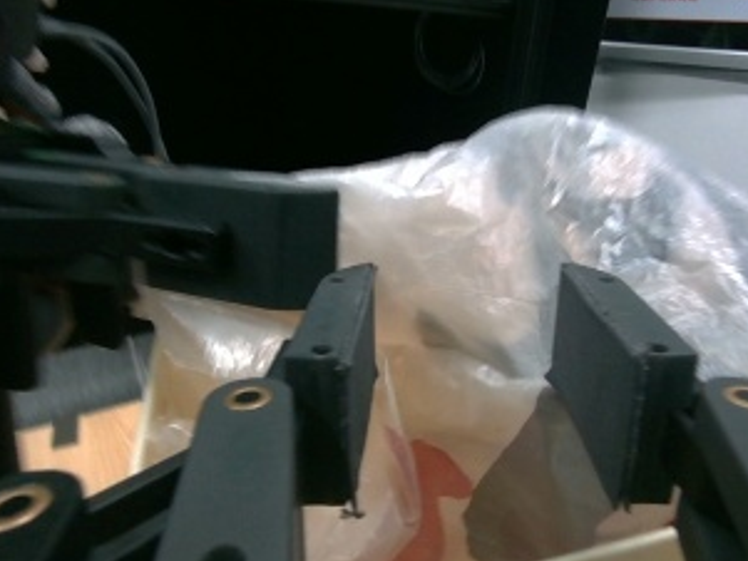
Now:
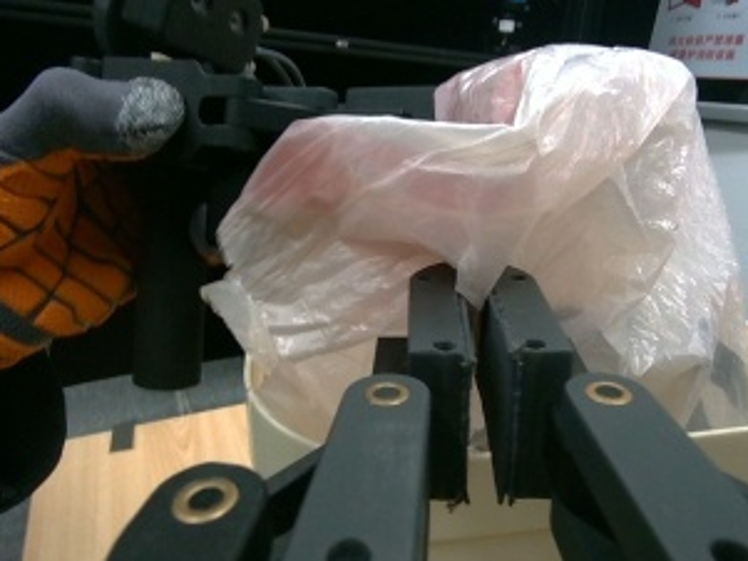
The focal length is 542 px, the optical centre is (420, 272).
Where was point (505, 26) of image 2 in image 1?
out of view
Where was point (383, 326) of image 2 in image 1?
hidden
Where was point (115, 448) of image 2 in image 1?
[58, 443]
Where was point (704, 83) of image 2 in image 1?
[666, 27]
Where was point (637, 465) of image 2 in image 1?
on the gripper
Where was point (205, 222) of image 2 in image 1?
hidden
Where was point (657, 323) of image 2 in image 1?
hidden
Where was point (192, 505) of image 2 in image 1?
on the gripper
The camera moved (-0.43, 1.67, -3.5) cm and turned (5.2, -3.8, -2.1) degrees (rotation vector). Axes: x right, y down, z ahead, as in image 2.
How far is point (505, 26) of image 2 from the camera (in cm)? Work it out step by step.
Same point in image 1: out of view, so can't triangulate
Depth by eye ≈ 152.4 cm
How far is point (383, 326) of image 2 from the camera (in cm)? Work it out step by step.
Same point in image 1: hidden, so can't triangulate
Depth by eye ≈ 12.7 cm
